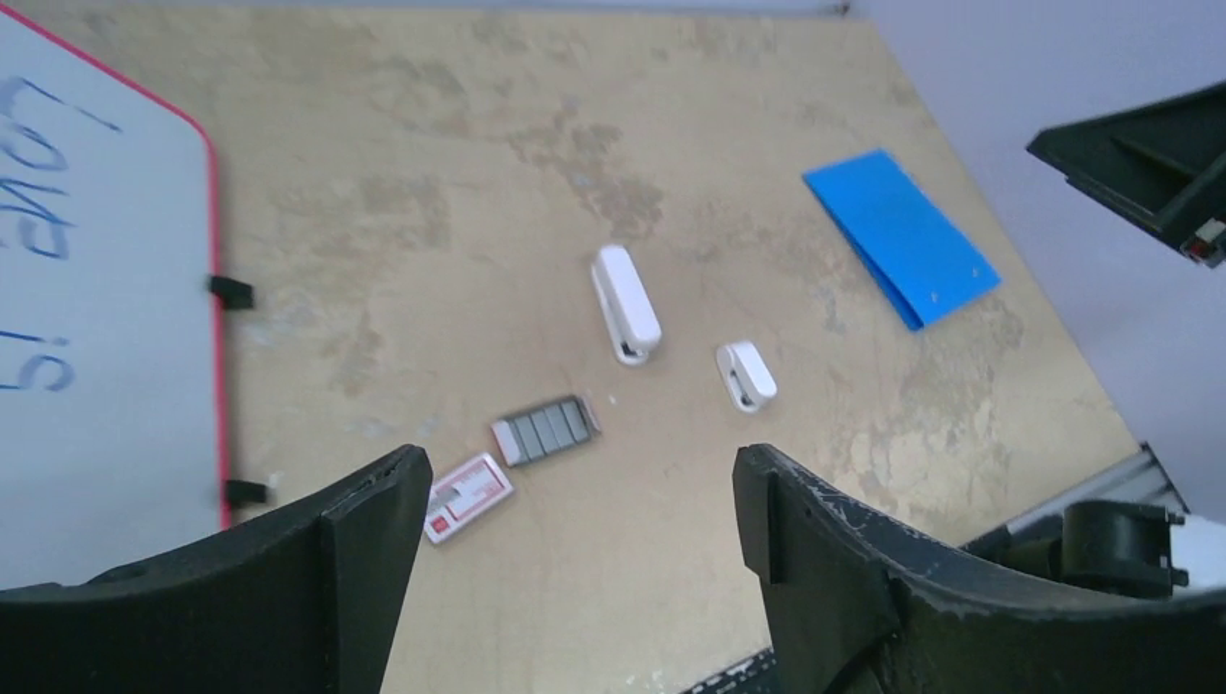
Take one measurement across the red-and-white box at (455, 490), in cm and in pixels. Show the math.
Real size ≈ 3.8 cm
Edge pixels: (445, 475), (475, 518)
Size in the image = √((475 − 445)² + (518 − 475)²) = 52 px
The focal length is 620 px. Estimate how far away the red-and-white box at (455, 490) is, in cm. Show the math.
Depth = focal length × real size / size in the image = 620 × 3.8 / 52 = 45.3 cm
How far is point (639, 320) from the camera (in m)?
0.52
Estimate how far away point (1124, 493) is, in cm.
69.2
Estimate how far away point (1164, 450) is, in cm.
71.7
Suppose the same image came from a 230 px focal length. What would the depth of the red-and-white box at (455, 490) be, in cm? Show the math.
Depth = focal length × real size / size in the image = 230 × 3.8 / 52 = 16.8 cm
